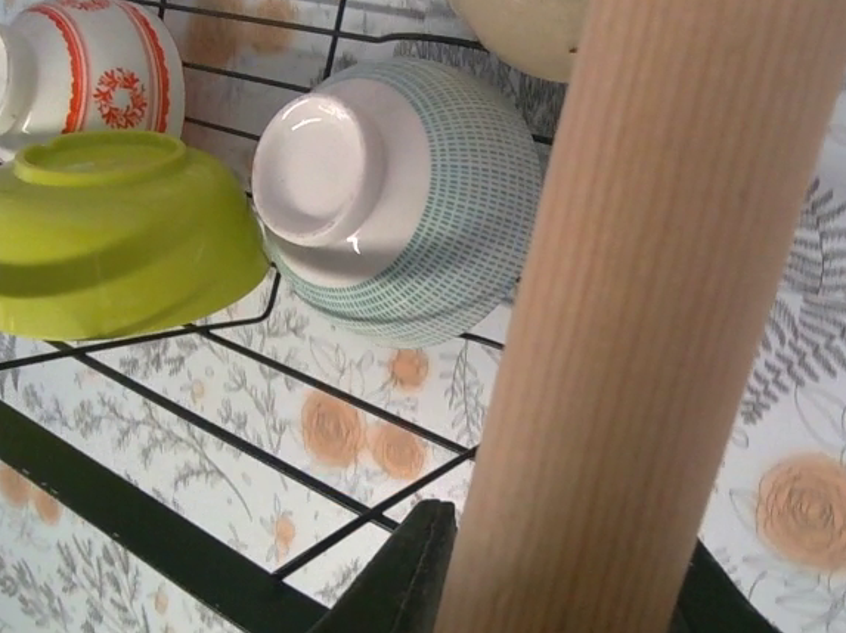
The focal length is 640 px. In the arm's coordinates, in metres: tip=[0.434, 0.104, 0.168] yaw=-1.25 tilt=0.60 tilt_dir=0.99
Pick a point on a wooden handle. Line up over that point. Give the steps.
Wooden handle: pixel (719, 30)
Where the gripper would land: (691, 404)
Offset right in the image: about 0.034 m
Offset up in the image: about 0.054 m
Image right, in the arm's axes = (cos(yaw), sin(yaw)) = (cos(-1.25), sin(-1.25)) = (0.315, -0.949)
Image up, in the arm's axes = (-sin(yaw), cos(yaw)) = (0.949, 0.315)
Move = offset right * image right + offset up * image up = 0.034 * (0.315, -0.949) + 0.054 * (0.949, 0.315) = (0.062, -0.015) m
New position = tip + move = (0.434, 0.104) + (0.062, -0.015) = (0.496, 0.089) m
Length of the move = sqrt(0.062^2 + (-0.015)^2) = 0.064 m
Already lined up (within 0.02 m)? 0.064 >= 0.02, so no
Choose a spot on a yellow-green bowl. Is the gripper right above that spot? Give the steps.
Yellow-green bowl: pixel (111, 225)
Where the gripper would land: (691, 404)
Offset right in the image: about -0.179 m
Offset up in the image: about 0.067 m
Image right, in the arm's axes = (cos(yaw), sin(yaw)) = (cos(-1.25), sin(-1.25)) = (0.315, -0.949)
Image up, in the arm's axes = (-sin(yaw), cos(yaw)) = (0.949, 0.315)
Move = offset right * image right + offset up * image up = -0.179 * (0.315, -0.949) + 0.067 * (0.949, 0.315) = (0.007, 0.191) m
New position = tip + move = (0.434, 0.104) + (0.007, 0.191) = (0.441, 0.295) m
Length of the move = sqrt(0.007^2 + 0.191^2) = 0.191 m
Lined up (within 0.02 m)? 0.191 >= 0.02, so no
